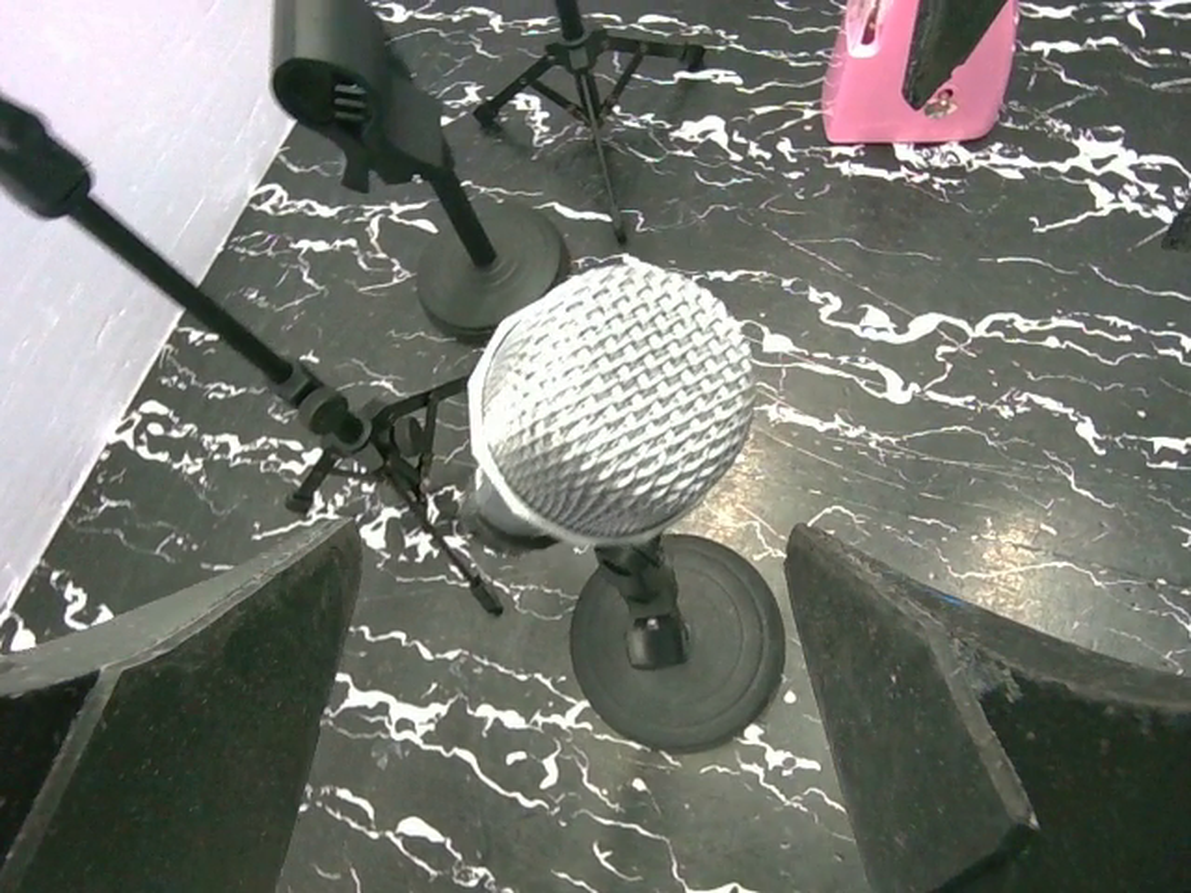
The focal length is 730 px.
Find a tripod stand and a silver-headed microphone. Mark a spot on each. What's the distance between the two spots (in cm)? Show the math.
Tripod stand: pixel (581, 47), depth ~ 47.0 cm
Silver-headed microphone: pixel (609, 391), depth ~ 11.0 cm
Gap across the image ~ 25.4 cm
Depth gap = 47.0 - 11.0 = 36.0 cm
Total distance = sqrt(gap across the image**2 + depth gap**2) = sqrt(25.4**2 + 36.0**2) = 44.1 cm
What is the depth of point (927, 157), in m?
0.486
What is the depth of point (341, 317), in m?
0.536
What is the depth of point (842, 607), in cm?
12.0
